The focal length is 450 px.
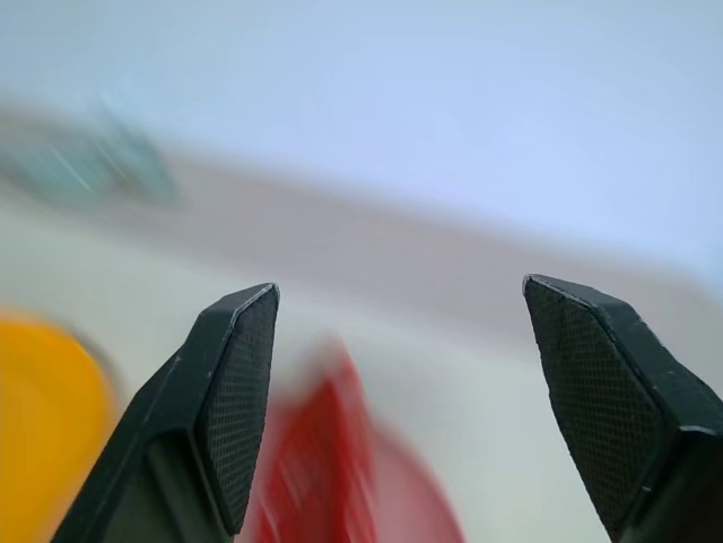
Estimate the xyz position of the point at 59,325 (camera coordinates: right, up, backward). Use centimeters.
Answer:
(-21.5, -4.0, -32.1)

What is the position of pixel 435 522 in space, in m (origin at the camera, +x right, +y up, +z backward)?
(0.042, -0.130, -0.228)

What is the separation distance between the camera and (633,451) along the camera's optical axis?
0.063 m

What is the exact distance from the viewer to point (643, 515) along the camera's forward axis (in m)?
0.062

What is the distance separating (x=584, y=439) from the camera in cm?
7.5

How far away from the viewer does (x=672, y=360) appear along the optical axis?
6.5 cm

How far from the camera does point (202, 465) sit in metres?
0.061

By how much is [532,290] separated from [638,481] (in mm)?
46

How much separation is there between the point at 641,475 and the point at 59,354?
12.80 inches

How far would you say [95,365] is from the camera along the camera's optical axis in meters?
0.282

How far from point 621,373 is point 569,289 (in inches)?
1.00

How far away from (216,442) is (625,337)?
0.063m

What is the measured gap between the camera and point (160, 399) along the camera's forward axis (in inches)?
2.40

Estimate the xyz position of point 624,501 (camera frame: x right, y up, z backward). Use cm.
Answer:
(4.0, -3.4, -6.5)

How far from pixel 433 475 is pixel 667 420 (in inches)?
8.25

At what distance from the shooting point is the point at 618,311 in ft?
0.244

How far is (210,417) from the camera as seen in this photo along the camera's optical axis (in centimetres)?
6.1
